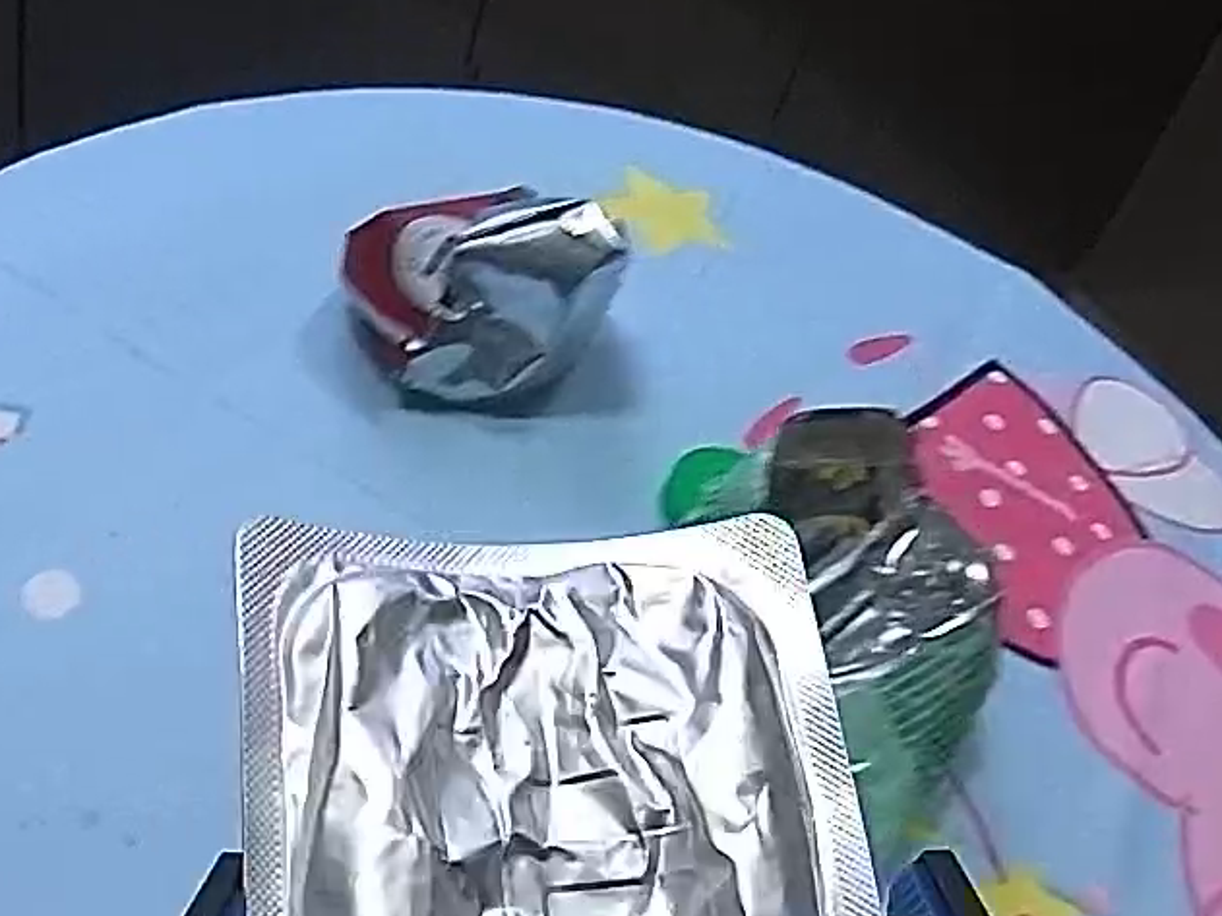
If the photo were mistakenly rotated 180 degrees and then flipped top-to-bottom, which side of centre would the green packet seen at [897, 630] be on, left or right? left
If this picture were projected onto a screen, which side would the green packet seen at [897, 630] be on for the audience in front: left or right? right
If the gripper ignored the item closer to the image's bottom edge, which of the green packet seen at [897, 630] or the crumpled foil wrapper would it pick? the crumpled foil wrapper
